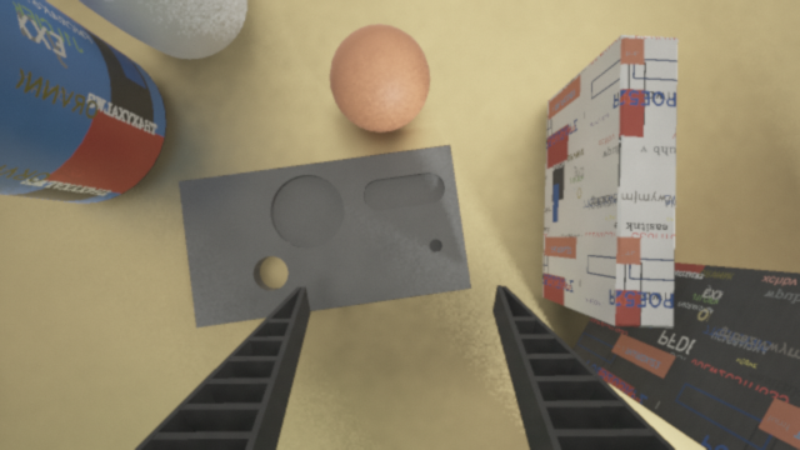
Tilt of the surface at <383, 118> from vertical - 23°
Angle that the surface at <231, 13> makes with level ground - 82°
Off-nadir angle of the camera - 2°
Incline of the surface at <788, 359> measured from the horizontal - 90°
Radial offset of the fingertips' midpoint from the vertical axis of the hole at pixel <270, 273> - 2.3 in
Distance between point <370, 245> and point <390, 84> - 2.7 in
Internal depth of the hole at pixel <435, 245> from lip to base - 0.2 in
